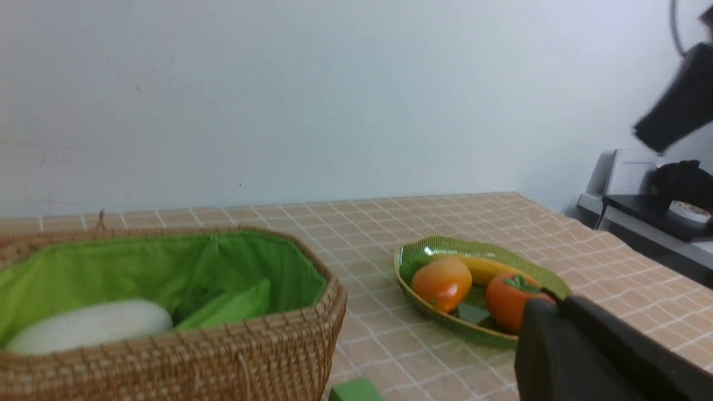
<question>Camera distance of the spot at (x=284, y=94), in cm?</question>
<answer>roughly 79.0 centimetres</answer>
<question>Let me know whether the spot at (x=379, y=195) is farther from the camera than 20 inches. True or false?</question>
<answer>true</answer>
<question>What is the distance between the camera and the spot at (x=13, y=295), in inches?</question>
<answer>roughly 14.5 inches</answer>
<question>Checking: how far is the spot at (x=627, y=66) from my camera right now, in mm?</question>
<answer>roughly 1220 millimetres</answer>
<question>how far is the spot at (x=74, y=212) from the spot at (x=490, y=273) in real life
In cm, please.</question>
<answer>roughly 57.8 centimetres</answer>
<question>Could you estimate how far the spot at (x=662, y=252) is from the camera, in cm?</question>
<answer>roughly 118.9 centimetres</answer>
